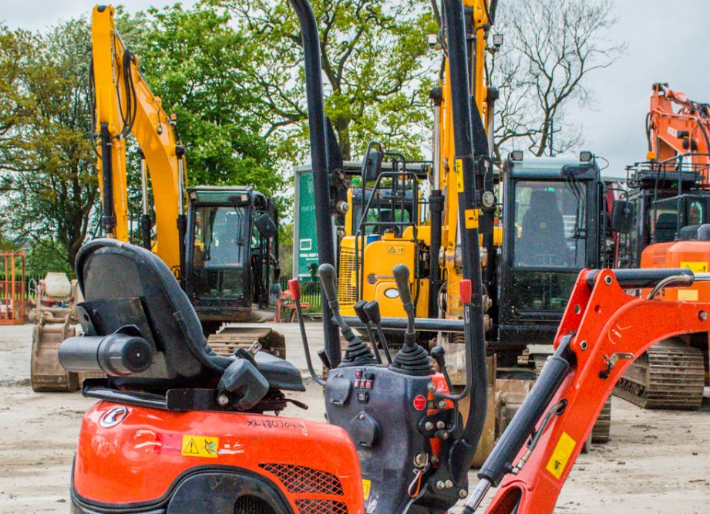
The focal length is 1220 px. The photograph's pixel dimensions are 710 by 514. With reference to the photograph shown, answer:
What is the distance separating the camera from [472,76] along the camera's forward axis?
10.3 meters

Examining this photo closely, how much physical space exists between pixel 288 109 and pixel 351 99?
4.40 meters

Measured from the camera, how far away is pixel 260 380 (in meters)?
3.74

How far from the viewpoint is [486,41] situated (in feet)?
35.0

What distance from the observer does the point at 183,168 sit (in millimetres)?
17381

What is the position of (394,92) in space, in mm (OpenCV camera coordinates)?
(1214, -5009, 37803)

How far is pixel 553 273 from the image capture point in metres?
13.0

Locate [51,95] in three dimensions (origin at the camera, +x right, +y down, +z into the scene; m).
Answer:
(-10.94, -5.79, 45.09)

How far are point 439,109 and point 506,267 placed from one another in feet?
8.51

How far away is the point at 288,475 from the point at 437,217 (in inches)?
293

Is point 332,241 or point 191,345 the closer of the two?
point 191,345

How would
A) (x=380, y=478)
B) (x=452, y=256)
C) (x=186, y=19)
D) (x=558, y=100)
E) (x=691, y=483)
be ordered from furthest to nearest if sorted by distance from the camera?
1. (x=558, y=100)
2. (x=186, y=19)
3. (x=452, y=256)
4. (x=691, y=483)
5. (x=380, y=478)

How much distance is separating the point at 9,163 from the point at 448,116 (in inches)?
1409

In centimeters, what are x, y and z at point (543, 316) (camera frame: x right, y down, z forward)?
(201, 64, 1295)

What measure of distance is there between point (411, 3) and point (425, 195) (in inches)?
893

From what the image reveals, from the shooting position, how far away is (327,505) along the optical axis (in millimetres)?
3798

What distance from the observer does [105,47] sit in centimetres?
1521

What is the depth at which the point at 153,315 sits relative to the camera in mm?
3694

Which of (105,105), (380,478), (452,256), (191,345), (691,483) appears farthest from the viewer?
(105,105)

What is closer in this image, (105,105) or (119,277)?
(119,277)

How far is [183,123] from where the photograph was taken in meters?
36.0

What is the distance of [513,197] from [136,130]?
5.48m

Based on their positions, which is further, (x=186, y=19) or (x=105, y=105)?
(x=186, y=19)
